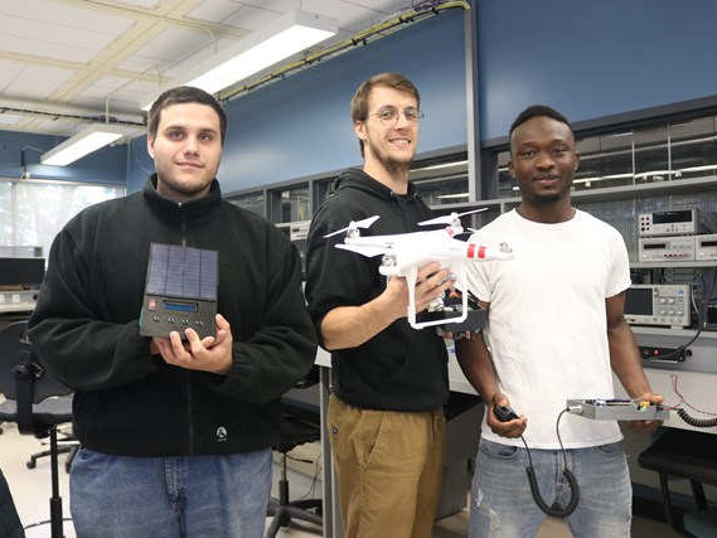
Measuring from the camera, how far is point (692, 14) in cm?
288

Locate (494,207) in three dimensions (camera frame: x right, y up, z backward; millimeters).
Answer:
(733, 333, -3252)

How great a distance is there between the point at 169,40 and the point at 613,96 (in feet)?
11.1

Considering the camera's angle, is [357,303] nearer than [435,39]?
Yes

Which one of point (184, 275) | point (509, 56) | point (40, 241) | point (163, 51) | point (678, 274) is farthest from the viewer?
point (40, 241)

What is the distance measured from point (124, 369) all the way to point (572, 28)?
3144 millimetres

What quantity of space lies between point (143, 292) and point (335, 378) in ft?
1.99

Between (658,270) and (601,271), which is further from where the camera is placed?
(658,270)

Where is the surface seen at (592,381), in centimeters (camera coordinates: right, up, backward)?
(53, -25, -136)

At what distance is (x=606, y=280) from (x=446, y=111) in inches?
113

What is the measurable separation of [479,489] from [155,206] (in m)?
0.95

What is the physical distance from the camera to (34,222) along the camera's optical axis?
7.85 metres

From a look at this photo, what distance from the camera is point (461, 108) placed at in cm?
400

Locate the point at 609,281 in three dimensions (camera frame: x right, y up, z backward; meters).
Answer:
(0.61, -0.03, -1.46)

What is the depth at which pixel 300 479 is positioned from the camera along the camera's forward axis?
3.58 metres

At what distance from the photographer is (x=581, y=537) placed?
1.36 m

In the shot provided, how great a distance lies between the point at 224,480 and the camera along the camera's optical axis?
1.17 m

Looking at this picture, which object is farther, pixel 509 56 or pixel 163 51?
pixel 163 51

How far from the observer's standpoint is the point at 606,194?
275 cm

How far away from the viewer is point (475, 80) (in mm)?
3791

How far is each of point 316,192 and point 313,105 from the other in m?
0.77

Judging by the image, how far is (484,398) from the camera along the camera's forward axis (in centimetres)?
141

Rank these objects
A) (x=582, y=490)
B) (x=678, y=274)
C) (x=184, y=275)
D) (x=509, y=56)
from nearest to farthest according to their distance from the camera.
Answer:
(x=184, y=275), (x=582, y=490), (x=678, y=274), (x=509, y=56)
